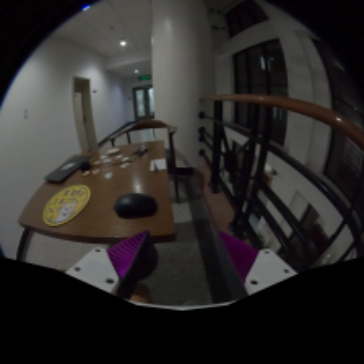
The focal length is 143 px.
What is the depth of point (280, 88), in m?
2.596
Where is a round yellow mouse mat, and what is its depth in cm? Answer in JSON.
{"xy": [67, 204], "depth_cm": 35.2}
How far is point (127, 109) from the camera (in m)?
5.973
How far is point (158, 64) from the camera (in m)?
1.300
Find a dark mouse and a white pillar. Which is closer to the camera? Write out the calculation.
Dark mouse: at (137, 205), depth ≈ 32.4 cm
White pillar: at (176, 73), depth ≈ 128.3 cm
Compare the depths: 32.4 < 128.3
Answer: dark mouse
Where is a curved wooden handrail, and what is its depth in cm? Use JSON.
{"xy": [270, 101], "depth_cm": 36.3}
